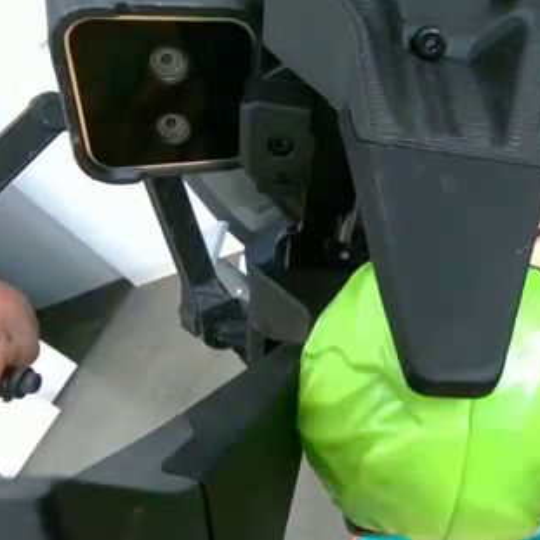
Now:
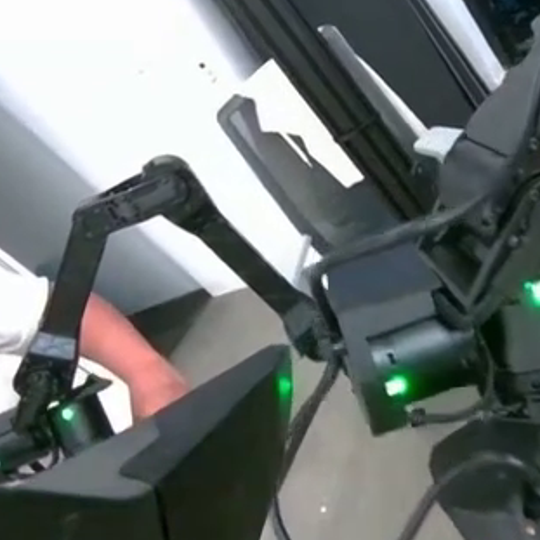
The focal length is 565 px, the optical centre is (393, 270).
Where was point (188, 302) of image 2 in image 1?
[107, 294]
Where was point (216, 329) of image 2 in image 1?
[138, 317]
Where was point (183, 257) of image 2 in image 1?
[101, 243]
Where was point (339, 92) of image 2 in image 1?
hidden
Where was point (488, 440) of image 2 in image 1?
moved
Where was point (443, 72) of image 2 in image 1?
hidden
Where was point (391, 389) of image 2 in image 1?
moved
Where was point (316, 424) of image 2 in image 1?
hidden
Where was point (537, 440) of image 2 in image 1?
moved
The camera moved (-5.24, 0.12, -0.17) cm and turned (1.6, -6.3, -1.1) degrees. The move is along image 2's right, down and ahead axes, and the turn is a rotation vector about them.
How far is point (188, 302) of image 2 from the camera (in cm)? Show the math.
Same point in image 1: (107, 294)
Lens distortion: small
Without the rotation = (107, 294) rotated by (-1.6, 6.3, 1.1) degrees = (180, 304)
Parallax in x = 180 − 188 = -8 px, too small to triangulate
Estimated depth ≈ 415.2 cm
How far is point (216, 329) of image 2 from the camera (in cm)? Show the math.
Same point in image 1: (138, 317)
Lens distortion: small
Without the rotation = (138, 317) rotated by (-1.6, 6.3, 1.1) degrees = (208, 327)
Parallax in x = 208 − 216 = -8 px, too small to triangulate
Estimated depth ≈ 374.3 cm
